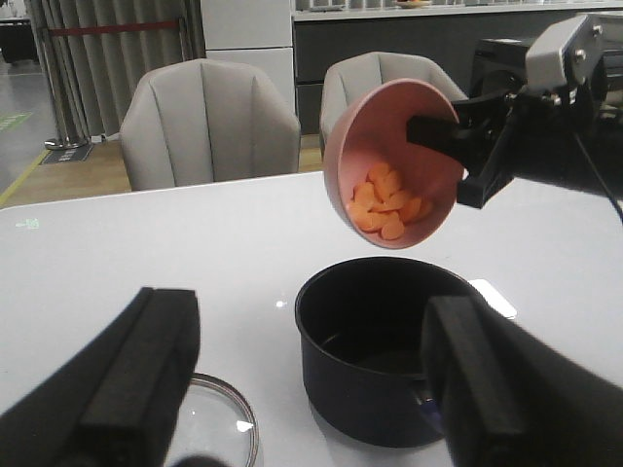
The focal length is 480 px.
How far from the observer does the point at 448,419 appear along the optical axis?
9.7 centimetres

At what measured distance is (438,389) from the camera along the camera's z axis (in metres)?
0.103

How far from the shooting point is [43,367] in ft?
1.591

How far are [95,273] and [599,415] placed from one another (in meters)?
0.655

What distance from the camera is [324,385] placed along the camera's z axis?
389 millimetres

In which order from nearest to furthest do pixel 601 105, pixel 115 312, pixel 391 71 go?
pixel 601 105, pixel 115 312, pixel 391 71

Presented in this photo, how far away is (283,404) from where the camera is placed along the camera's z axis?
43.2cm

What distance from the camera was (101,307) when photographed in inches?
22.48

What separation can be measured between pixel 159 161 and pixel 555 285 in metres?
0.946

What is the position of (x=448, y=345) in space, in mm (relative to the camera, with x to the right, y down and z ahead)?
(28, 27, 98)

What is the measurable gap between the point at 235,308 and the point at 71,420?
0.500 meters

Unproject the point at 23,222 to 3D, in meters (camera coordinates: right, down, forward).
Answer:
(-0.459, 0.013, 0.773)

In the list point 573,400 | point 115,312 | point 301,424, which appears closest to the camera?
point 573,400

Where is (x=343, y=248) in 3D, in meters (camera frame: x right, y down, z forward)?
(0.044, 0.049, 0.682)

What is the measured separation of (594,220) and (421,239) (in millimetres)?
486

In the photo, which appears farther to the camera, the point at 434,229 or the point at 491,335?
the point at 434,229

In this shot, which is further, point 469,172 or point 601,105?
point 469,172

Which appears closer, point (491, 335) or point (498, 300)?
point (491, 335)

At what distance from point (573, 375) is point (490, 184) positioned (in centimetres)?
29.1

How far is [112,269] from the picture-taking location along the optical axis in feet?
2.118

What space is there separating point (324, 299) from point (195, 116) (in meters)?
0.919

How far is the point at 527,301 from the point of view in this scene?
1.842 ft

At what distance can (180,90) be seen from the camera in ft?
4.062
